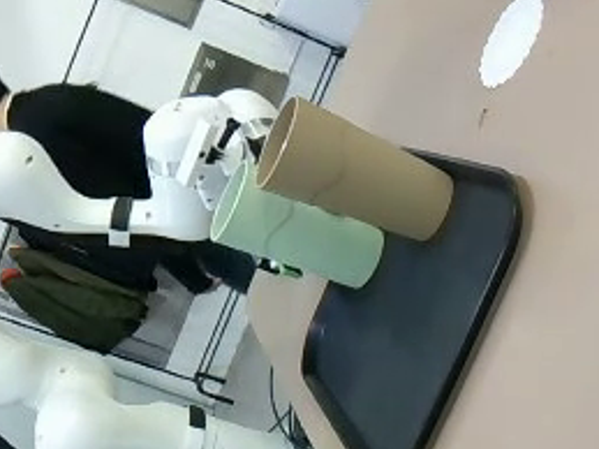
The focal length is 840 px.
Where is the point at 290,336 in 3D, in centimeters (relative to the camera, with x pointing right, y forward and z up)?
(-1.1, 99.9, -13.4)

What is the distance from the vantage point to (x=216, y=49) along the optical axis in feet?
14.62

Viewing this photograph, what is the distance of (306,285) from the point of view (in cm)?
102.6

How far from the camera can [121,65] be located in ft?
14.40

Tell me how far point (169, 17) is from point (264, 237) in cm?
382.8

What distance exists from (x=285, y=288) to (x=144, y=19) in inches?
140.75

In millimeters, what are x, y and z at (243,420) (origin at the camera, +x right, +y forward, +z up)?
(-273, 4085, -970)

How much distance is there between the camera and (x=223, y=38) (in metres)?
4.46

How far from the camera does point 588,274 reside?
492mm

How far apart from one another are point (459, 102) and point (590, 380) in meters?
0.40

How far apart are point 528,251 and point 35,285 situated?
3.80 m

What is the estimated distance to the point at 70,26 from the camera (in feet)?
14.19

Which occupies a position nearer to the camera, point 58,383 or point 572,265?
point 572,265

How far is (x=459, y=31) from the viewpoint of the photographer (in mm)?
852

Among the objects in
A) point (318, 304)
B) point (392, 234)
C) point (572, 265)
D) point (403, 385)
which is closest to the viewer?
point (572, 265)

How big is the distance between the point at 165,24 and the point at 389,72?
141.20 inches

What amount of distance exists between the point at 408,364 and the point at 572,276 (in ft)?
0.66

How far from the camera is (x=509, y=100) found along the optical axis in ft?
2.25

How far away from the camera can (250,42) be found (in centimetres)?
448.1

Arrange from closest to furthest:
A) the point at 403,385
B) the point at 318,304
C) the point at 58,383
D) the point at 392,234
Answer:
the point at 403,385
the point at 392,234
the point at 318,304
the point at 58,383

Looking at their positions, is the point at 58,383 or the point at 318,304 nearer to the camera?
the point at 318,304

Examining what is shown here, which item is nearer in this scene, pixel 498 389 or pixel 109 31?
pixel 498 389

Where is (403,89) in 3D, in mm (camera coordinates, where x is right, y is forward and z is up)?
(120, 957, 157)
